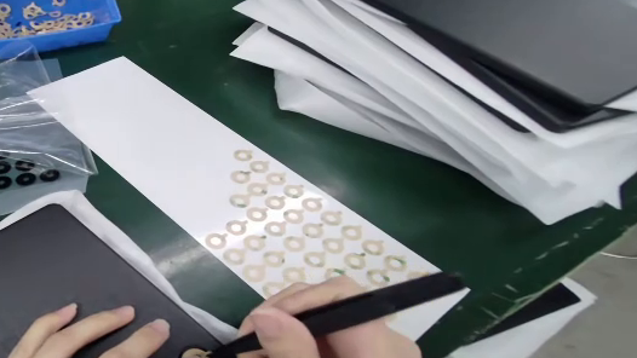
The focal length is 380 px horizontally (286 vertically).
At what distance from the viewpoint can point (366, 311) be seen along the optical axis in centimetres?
15.8

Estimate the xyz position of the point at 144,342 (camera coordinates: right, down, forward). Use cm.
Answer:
(-7.1, 9.7, 15.0)

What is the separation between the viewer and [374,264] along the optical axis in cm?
26.9

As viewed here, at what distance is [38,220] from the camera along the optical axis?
179 millimetres

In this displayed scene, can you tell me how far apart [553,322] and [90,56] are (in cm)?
90.6

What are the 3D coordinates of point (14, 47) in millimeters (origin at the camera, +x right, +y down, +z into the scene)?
(-229, -146, 239)

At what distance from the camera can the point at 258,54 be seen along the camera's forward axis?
316 mm

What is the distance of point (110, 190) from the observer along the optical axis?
0.734 feet

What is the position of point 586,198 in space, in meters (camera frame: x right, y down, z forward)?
(0.140, 0.016, 0.311)

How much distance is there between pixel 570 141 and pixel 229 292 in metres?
0.208

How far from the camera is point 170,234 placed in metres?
0.221

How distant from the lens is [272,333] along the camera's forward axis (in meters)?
0.151

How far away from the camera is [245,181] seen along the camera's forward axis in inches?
10.61

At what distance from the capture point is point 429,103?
0.961ft
